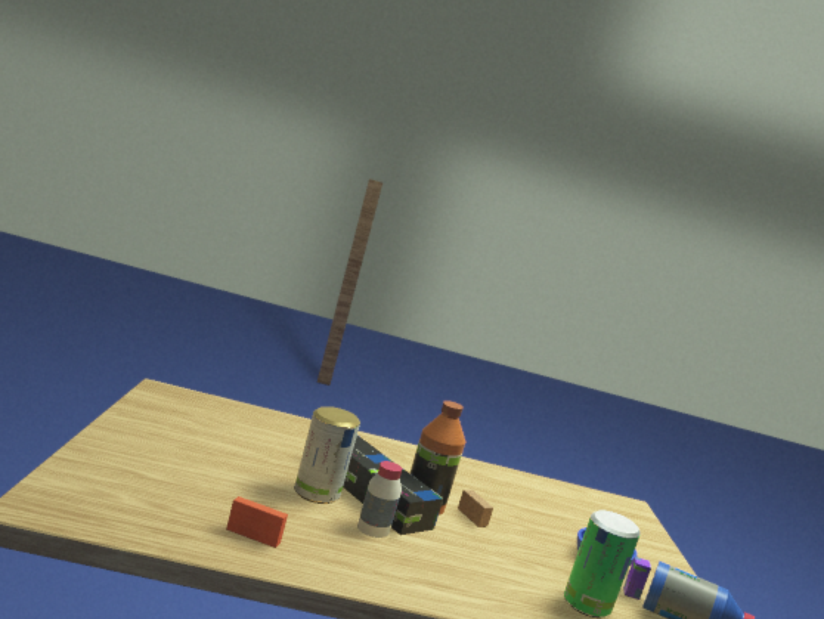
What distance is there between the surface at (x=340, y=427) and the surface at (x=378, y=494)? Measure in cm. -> 10.6
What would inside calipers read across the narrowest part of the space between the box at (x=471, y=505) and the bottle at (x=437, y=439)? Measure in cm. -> 2.2
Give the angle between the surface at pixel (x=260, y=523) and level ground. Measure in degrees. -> 90
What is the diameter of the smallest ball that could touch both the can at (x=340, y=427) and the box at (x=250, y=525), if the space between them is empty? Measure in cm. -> 12.8
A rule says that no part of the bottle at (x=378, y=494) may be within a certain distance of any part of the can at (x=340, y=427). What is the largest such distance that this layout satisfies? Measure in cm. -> 5.3
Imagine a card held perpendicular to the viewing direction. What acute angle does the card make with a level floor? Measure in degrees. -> 80
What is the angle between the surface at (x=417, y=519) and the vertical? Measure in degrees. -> 0
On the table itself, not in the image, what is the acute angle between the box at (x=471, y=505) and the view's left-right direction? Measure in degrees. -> 59
